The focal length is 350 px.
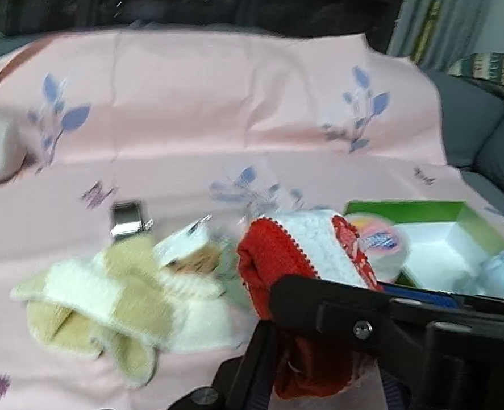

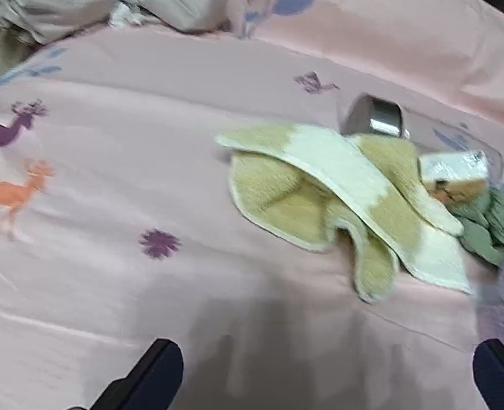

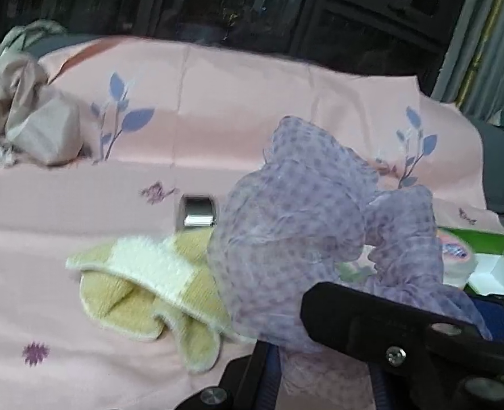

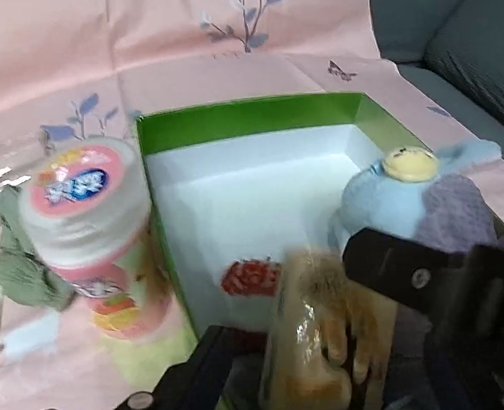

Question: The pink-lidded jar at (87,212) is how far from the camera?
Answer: It's 13.2 cm away.

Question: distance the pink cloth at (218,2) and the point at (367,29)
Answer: Best guess: 30.0 cm.

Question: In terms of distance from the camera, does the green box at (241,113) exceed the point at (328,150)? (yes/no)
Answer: no

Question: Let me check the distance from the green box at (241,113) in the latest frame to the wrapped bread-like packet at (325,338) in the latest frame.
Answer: The distance is about 19.3 cm.

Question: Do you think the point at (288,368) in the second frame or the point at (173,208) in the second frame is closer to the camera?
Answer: It's the point at (288,368) in the second frame.

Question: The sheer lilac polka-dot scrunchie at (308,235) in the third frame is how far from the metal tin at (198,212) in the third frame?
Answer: Roughly 24.6 cm.

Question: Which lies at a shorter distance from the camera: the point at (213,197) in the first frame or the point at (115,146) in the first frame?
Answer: I'd say the point at (213,197) in the first frame.

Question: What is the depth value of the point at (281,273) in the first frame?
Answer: 11.8 cm.

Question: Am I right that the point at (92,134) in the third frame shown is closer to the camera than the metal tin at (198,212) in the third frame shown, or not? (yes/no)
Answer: no

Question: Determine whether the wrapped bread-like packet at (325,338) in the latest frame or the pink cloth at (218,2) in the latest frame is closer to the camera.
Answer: I'd say the wrapped bread-like packet.

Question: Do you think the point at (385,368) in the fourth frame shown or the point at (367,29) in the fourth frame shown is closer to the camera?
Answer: Looks like the point at (385,368) in the fourth frame shown.

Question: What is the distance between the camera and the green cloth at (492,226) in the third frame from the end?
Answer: About 24.6 cm from the camera.

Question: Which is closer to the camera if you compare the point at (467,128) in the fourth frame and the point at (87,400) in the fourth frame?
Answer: The point at (87,400) in the fourth frame, by the look of it.

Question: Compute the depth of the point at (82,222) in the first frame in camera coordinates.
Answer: Approximately 40.4 cm.

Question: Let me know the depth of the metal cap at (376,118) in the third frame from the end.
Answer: The depth is 26.8 cm.

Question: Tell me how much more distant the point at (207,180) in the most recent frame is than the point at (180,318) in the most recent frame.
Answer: The point at (207,180) in the most recent frame is farther by 9.0 cm.

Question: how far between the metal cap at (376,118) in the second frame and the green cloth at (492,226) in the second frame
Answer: About 13.7 cm.

